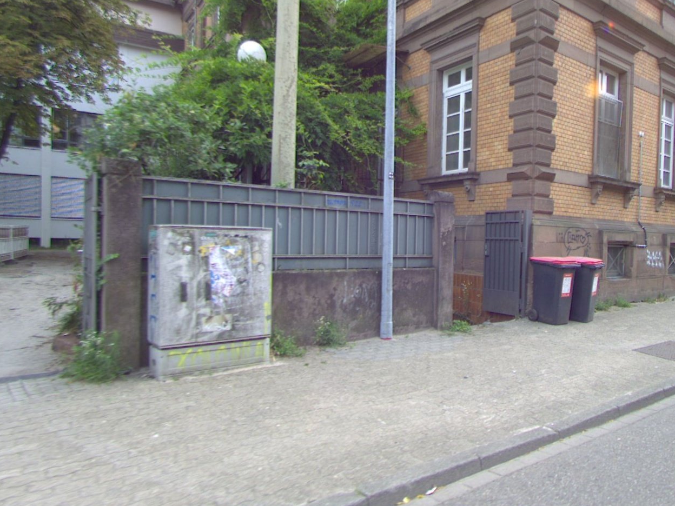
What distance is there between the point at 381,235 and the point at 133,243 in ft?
10.2

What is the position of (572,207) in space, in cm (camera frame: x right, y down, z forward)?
(456, -86, 1003)

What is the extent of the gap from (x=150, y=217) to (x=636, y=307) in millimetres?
9208

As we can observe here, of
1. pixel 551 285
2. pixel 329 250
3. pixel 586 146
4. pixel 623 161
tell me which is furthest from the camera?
pixel 623 161

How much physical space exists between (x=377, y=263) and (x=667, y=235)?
28.8ft

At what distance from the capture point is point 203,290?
17.3 feet

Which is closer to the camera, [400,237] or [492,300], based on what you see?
[400,237]

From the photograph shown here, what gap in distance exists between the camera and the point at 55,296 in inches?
240

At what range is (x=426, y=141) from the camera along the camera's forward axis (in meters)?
12.1

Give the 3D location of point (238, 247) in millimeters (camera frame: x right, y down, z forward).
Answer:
(-971, -49, 5489)

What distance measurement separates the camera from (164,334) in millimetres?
5097

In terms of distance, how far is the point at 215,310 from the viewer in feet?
17.6

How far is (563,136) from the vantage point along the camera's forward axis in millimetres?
9801

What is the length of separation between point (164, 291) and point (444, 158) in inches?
327

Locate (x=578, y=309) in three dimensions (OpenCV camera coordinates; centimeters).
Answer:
(416, 94, 889)

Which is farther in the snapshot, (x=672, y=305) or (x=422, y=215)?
(x=672, y=305)

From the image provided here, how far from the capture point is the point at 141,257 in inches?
211

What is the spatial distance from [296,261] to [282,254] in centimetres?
21

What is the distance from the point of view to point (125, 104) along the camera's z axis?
573cm

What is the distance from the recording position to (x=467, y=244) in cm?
1055

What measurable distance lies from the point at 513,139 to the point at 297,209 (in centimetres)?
514

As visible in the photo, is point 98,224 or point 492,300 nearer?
point 98,224

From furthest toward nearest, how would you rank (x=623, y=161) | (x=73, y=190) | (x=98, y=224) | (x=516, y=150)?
(x=73, y=190) → (x=623, y=161) → (x=516, y=150) → (x=98, y=224)
